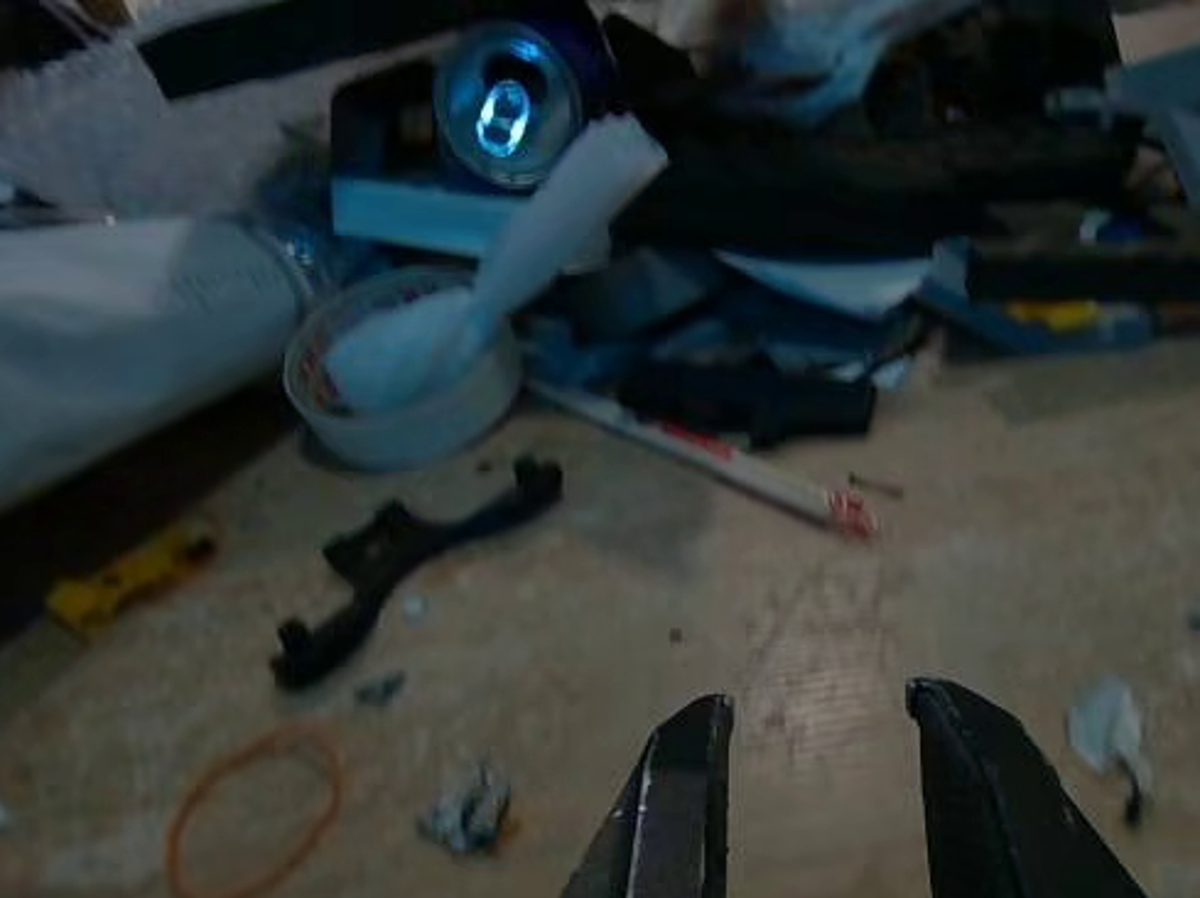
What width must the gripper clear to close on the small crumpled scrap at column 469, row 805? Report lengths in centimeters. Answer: I'd put it at 2.0cm.
